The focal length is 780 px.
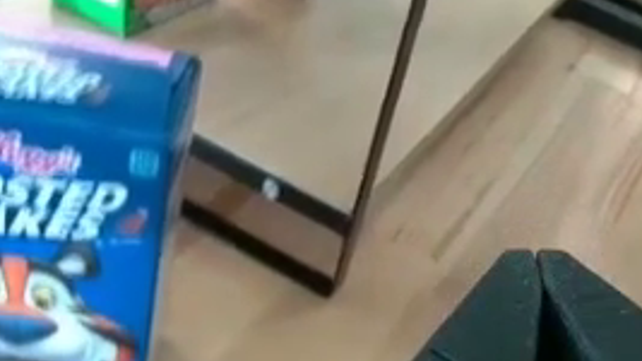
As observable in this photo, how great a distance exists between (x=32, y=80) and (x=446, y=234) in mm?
226

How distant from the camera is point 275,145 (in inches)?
13.22

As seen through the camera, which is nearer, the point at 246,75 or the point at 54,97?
the point at 54,97

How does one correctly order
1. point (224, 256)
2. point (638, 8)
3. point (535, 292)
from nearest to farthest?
point (535, 292), point (224, 256), point (638, 8)

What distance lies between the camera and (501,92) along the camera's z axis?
506 mm

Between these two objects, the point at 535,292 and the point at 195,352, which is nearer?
the point at 535,292

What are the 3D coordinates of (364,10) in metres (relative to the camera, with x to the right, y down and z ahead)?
(0.026, -0.099, 0.454)

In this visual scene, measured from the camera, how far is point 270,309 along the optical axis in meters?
0.33

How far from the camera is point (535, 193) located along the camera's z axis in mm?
424

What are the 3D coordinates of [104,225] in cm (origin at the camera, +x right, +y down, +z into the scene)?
(-5.5, 1.1, 21.9)

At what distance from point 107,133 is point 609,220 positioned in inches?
12.02

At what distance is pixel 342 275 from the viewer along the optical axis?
333 millimetres

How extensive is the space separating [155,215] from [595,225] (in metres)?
0.28

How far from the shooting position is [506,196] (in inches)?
16.42

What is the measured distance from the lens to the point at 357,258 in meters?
0.36

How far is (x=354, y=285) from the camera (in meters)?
0.34

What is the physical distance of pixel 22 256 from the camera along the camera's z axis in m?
0.23

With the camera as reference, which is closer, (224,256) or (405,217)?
(224,256)

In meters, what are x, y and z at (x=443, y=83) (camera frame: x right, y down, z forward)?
(0.066, -0.052, 0.412)

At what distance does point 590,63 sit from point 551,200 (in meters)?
0.19

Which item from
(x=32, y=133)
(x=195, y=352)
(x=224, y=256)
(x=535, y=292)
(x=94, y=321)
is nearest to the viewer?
(x=535, y=292)

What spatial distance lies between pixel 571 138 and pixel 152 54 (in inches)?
12.75

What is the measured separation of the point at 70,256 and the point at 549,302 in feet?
0.55
